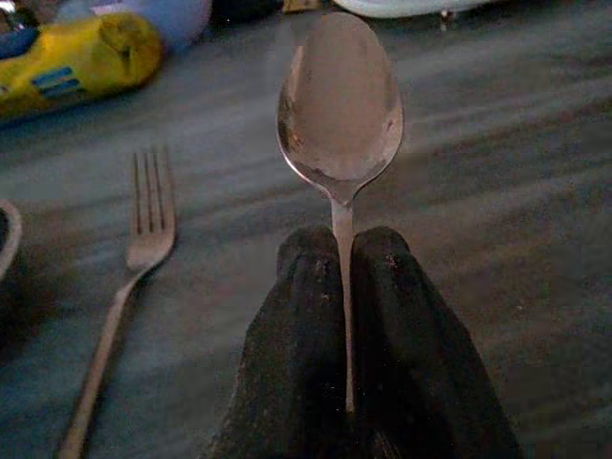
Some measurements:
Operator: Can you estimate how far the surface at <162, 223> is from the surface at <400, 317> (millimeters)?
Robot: 130mm.
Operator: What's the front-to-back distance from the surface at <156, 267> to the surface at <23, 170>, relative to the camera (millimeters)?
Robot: 94mm.
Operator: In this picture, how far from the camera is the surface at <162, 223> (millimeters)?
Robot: 167mm.
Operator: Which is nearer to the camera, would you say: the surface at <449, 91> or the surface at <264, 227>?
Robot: The surface at <264, 227>.
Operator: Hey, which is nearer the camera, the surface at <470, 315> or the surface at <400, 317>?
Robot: The surface at <400, 317>.
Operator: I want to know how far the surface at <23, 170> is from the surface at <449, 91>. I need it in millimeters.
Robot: 258mm.
